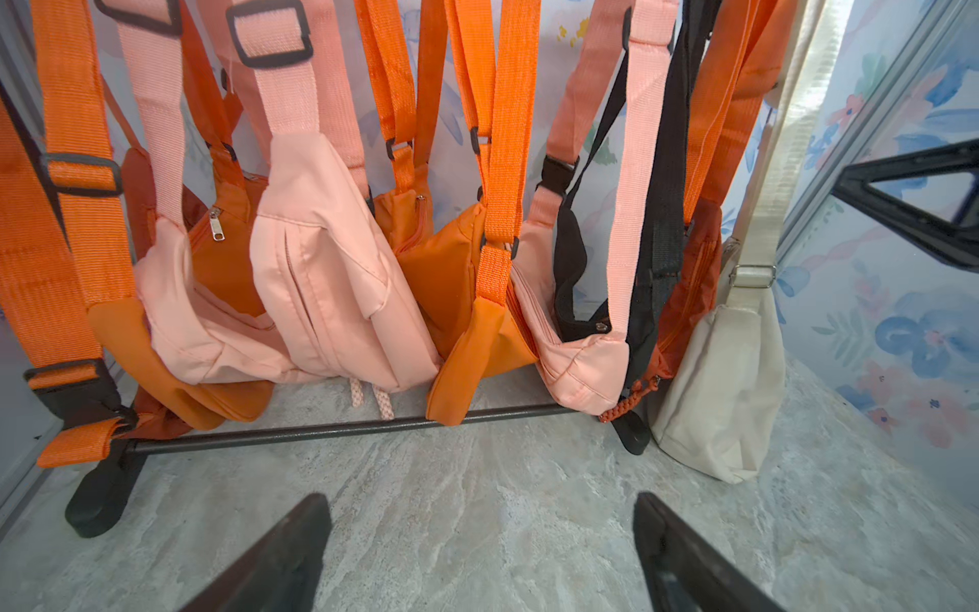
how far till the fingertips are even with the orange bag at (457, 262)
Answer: around 19.0cm
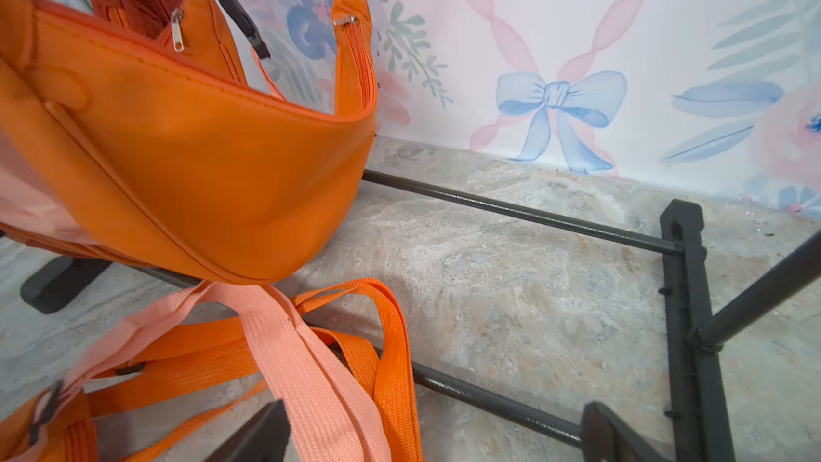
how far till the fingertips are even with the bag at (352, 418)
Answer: around 8.2cm
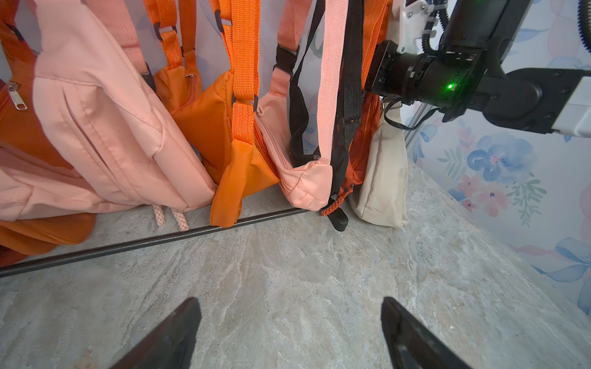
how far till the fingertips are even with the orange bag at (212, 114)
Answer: around 18.0cm
